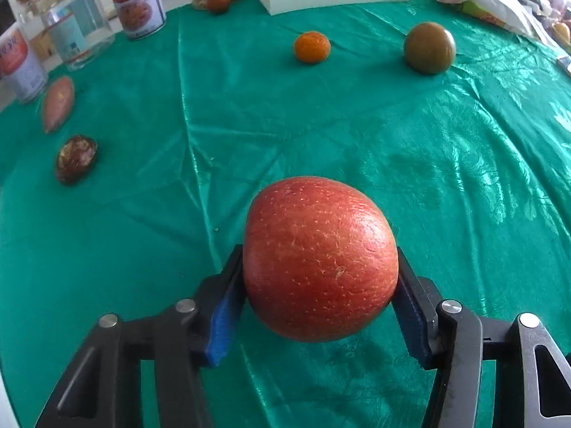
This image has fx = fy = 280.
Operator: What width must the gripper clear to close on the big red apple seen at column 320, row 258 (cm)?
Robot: 5.3 cm
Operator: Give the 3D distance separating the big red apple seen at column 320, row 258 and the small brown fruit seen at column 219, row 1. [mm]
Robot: 346 mm
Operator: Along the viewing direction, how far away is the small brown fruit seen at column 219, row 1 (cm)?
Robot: 28.5 cm
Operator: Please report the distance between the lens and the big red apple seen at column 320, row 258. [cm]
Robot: 8.1 cm
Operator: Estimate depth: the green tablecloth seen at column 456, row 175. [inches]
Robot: 6.8 in
